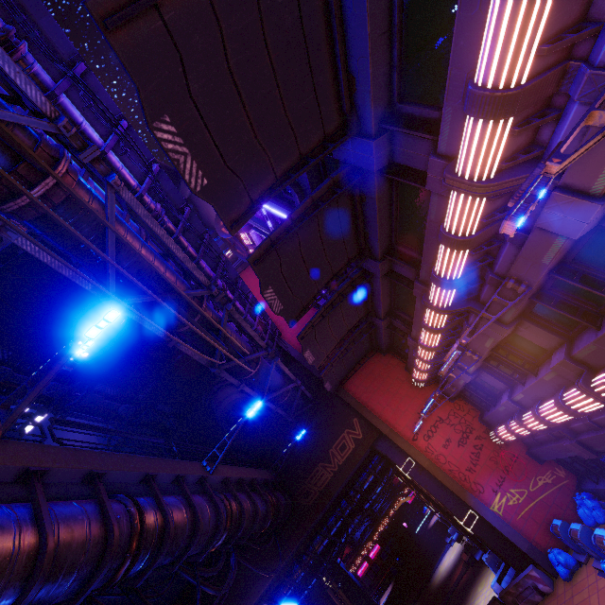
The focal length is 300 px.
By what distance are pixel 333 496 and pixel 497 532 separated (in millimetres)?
8808

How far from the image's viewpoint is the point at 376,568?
54.7m

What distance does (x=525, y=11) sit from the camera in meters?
3.82

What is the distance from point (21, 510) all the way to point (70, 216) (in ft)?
18.0

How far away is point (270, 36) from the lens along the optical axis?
5.41m

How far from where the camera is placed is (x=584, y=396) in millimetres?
8453

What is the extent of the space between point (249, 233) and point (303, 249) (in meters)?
12.1

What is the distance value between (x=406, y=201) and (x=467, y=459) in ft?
47.4

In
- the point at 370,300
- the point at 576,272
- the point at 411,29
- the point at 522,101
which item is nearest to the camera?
the point at 522,101

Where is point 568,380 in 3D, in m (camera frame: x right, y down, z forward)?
(8.15, 2.39, 9.27)

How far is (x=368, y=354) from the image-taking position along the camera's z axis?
2034cm

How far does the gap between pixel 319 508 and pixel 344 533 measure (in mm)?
5491

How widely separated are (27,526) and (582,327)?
13.1 m

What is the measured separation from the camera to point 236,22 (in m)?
4.93

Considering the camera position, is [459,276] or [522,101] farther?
[459,276]

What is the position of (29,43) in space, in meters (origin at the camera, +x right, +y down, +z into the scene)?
(-6.56, -6.22, 7.28)

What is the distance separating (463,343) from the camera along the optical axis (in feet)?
24.1

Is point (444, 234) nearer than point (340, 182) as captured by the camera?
Yes

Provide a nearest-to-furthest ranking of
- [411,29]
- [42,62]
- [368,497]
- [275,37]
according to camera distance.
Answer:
[275,37]
[411,29]
[42,62]
[368,497]

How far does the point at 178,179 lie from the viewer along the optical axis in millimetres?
39219

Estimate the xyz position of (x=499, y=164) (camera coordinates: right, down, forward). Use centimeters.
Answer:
(368, -259, 565)

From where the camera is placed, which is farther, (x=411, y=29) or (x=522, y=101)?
(x=411, y=29)

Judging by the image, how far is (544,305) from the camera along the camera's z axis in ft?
26.1
